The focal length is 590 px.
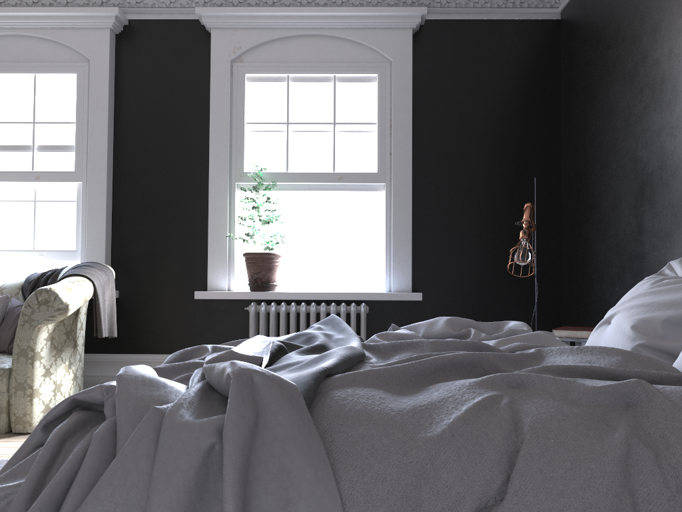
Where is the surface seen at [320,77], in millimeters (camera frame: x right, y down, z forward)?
(-193, -1754, 5432)

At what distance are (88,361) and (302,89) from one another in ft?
10.5

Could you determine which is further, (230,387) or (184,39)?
(184,39)

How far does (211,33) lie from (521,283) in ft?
12.0

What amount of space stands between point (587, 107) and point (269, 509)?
4647 millimetres

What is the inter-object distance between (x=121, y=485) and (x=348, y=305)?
4273 mm

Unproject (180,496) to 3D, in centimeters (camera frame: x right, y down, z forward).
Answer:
(-32, 45, 116)

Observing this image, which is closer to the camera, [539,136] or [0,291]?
[0,291]

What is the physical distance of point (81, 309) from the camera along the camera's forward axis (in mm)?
4387

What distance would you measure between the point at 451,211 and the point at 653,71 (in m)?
2.06

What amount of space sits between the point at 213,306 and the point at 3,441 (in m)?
2.17

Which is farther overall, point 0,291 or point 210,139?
point 210,139

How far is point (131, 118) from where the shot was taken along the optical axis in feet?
18.1

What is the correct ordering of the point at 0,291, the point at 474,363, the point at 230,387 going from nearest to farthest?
the point at 230,387, the point at 474,363, the point at 0,291

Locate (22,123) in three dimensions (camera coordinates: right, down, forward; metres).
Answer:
(-2.94, -1.34, 5.45)

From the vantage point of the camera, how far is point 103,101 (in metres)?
5.40

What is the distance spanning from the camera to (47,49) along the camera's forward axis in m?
5.47

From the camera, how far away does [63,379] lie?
4.14 meters

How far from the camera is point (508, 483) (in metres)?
1.28

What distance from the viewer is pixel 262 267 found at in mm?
5142

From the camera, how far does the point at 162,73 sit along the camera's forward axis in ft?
18.2

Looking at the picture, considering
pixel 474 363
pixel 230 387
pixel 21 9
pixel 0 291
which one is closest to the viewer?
pixel 230 387

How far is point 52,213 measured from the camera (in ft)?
18.0
